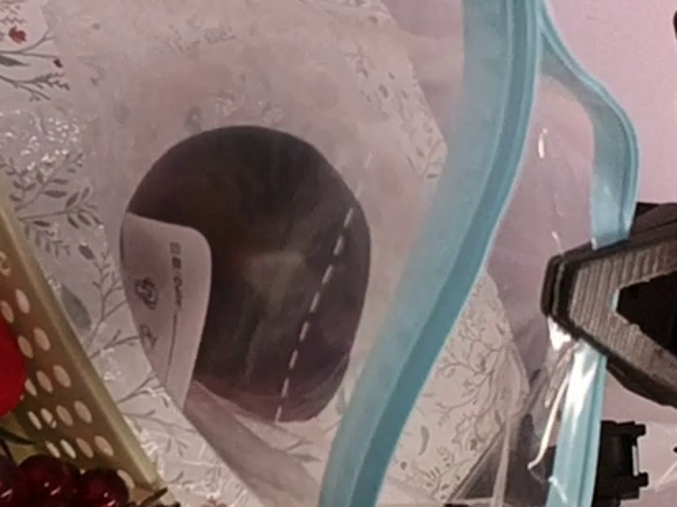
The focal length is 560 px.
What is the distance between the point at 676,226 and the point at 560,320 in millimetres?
47

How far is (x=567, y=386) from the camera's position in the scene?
13.7cm

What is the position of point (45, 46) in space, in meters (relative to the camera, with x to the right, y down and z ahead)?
(-0.170, -0.121, 0.282)

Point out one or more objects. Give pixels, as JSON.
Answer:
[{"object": "dark purple eggplant", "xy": [264, 279]}, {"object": "light-blue zipper", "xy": [480, 190]}]

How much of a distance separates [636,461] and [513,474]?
0.387 metres

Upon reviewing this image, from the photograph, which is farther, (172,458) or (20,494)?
(172,458)

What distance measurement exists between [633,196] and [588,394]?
0.174 ft

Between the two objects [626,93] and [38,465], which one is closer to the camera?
[38,465]

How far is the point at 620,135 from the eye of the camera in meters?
0.130

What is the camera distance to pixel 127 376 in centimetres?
26.9

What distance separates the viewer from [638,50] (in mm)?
567

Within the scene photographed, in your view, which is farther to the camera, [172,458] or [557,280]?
[172,458]

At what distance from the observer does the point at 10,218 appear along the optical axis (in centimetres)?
16.4

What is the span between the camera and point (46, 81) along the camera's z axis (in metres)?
0.277

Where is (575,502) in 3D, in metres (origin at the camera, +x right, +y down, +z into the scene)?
(0.066, 0.068, 0.135)

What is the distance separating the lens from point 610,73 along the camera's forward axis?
0.592 meters

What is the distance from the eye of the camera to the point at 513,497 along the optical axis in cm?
13.9

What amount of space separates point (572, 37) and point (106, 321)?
0.604 meters
